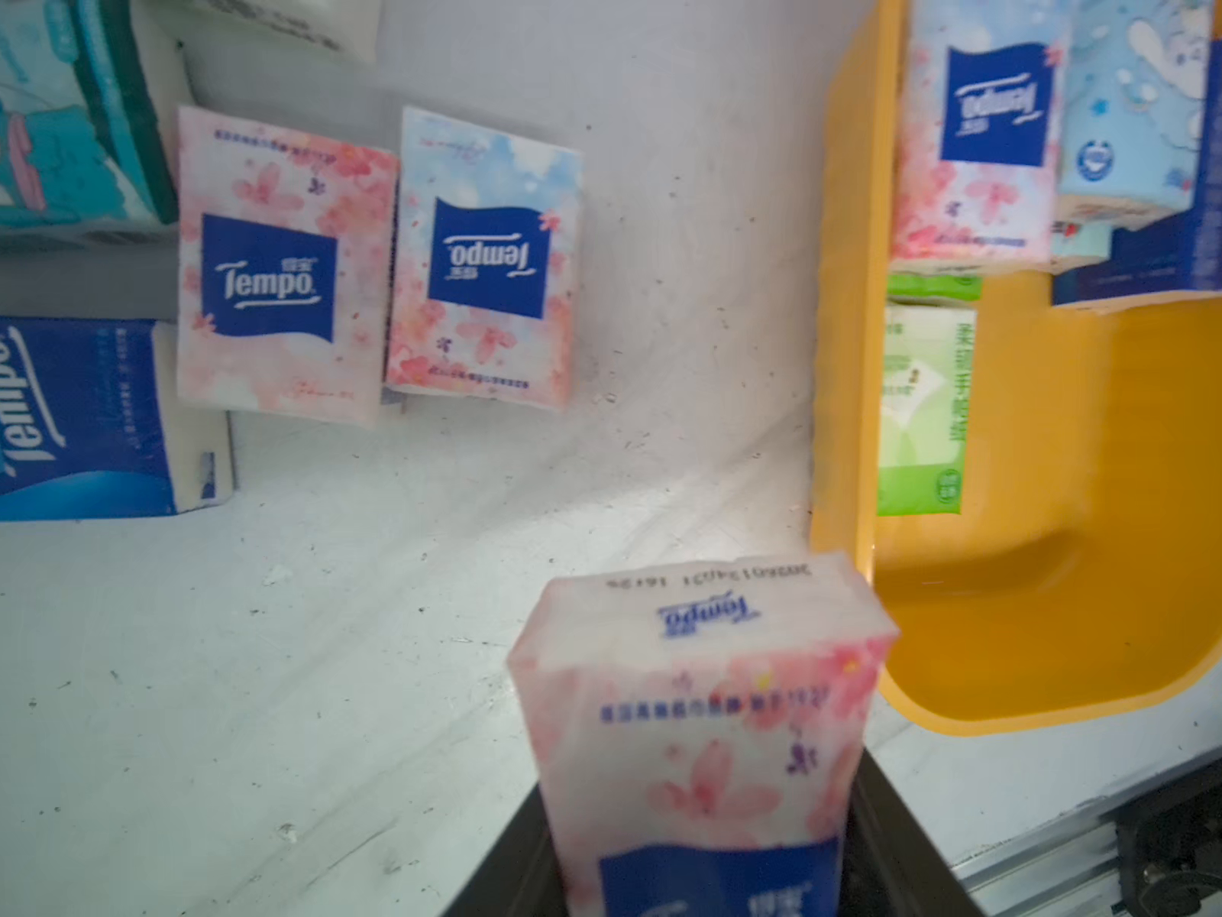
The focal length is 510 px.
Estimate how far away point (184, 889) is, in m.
0.185
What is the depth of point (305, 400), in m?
0.144
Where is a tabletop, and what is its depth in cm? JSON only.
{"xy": [334, 675], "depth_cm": 18.4}
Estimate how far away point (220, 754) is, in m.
0.181
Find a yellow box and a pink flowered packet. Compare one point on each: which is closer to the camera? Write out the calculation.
Yellow box: at (1129, 555), depth ≈ 21.3 cm
Pink flowered packet: at (699, 740), depth ≈ 6.0 cm
Compare the depths: 6.0 < 21.3
Closer: pink flowered packet
